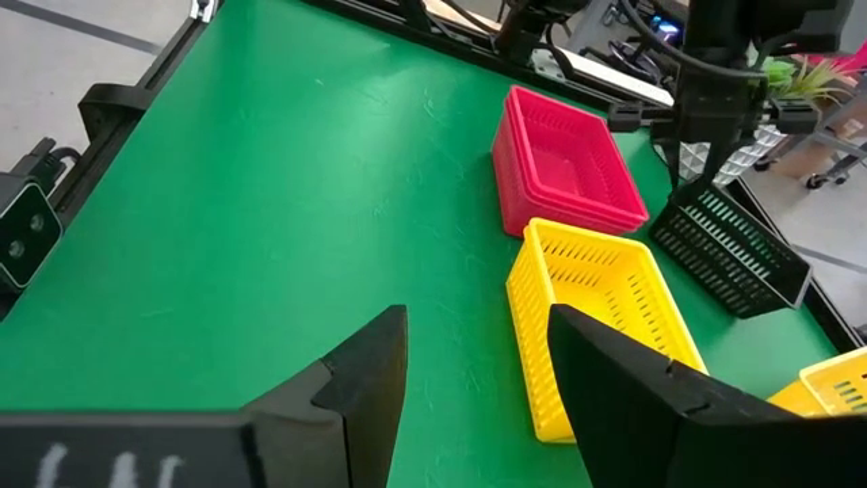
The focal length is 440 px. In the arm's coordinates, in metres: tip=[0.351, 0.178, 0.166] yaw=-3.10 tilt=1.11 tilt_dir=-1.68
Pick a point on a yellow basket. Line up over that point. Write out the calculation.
Yellow basket: at (588, 270)
Where the gripper would land: (364, 482)
Gap right in the picture ≈ 0.160 m
Gap up in the picture ≈ 0.161 m
Picture right, in the arm's axes = (cos(yaw), sin(yaw)) = (cos(-3.10), sin(-3.10)) = (-0.999, -0.042)
Picture up, in the arm's axes = (-sin(yaw), cos(yaw)) = (0.042, -0.999)
Move = gap right · picture right + gap up · picture up = 0.160 · (-0.999, -0.042) + 0.161 · (0.042, -0.999) = (-0.153, -0.168) m
New position = tip + move = (0.351, 0.178) + (-0.153, -0.168) = (0.198, 0.010) m
Length of the move = √((-0.153)² + (-0.168)²) = 0.227 m
Lined up before moving (within 0.02 m)? 0.227 ≥ 0.02, so no
